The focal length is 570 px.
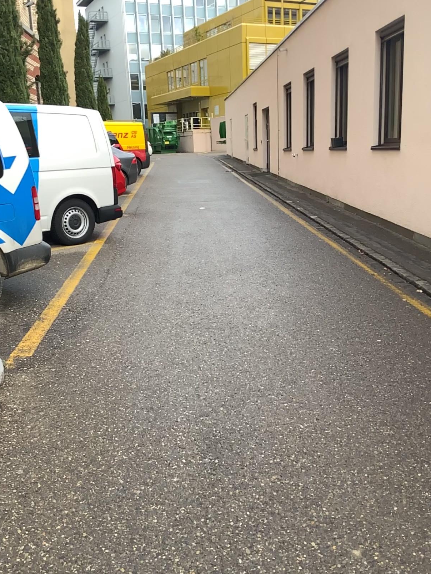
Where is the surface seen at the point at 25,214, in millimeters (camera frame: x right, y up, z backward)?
(-1658, 631, -4964)

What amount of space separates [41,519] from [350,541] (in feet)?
4.03

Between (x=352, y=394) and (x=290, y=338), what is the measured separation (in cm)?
98

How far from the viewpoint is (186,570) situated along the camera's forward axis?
6.78ft

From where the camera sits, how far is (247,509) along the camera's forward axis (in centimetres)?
239

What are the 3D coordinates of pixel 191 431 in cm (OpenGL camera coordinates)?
(-12, -76, -300)

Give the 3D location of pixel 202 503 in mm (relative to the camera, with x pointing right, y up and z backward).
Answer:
(-54, -917, -2430)

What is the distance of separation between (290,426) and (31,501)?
1.33m

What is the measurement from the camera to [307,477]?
2593mm

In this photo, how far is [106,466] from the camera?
2.70 m

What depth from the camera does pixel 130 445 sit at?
288 centimetres

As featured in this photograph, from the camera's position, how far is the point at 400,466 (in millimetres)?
2666

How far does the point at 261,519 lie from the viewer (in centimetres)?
232

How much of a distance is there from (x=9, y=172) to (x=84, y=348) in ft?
6.05

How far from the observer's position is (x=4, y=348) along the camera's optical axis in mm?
4093

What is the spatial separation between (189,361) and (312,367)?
822 millimetres

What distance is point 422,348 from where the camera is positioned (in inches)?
160
